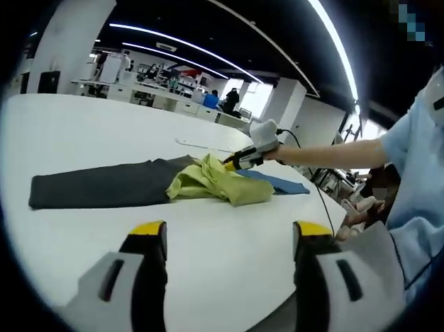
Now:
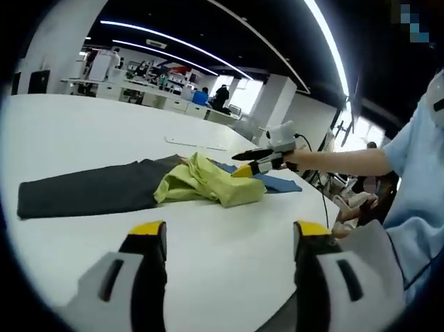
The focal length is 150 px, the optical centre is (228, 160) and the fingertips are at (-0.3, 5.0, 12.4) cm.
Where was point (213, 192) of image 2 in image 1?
[223, 191]
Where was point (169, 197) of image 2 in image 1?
[181, 194]
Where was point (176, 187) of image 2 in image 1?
[188, 185]
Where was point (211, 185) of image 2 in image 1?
[221, 184]
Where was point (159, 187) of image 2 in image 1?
[171, 185]
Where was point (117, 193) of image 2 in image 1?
[130, 189]
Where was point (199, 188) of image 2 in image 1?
[210, 187]
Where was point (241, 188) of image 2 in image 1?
[250, 188]
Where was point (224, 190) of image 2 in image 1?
[233, 189]
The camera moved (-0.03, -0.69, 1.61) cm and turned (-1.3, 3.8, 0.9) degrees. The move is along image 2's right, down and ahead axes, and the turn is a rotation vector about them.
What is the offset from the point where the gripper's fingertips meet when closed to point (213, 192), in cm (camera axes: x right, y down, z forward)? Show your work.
Match in image 1: (223, 191)
Lens distortion: small
Corrected for the turn = (223, 191) rotated by (1.3, -3.8, -0.9) degrees = (214, 188)
Parallax in y = 188 − 192 = -4 px, too small to triangulate
Estimated depth ≈ 32.4 cm
Right of the camera ≈ -3.5 cm
Down from the camera ≈ 6.9 cm
From the fingertips = (right, down, depth) − fingertips = (-3.5, 6.9, 32.4) − (-0.3, 5.0, 12.4) = (-3.2, 1.9, 20.0) cm
Between the fingers? no
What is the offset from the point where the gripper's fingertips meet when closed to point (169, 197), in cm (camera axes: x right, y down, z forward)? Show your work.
Match in image 1: (181, 194)
Lens distortion: small
Corrected for the turn = (181, 194) rotated by (1.3, -3.8, -0.9) degrees = (171, 192)
Parallax in y = 192 − 197 = -5 px, too small to triangulate
Estimated depth ≈ 26.6 cm
Right of the camera ≈ -11.3 cm
Down from the camera ≈ 7.1 cm
From the fingertips = (right, down, depth) − fingertips = (-11.3, 7.1, 26.6) − (-0.3, 5.0, 12.4) = (-11.0, 2.1, 14.2) cm
Between the fingers? no
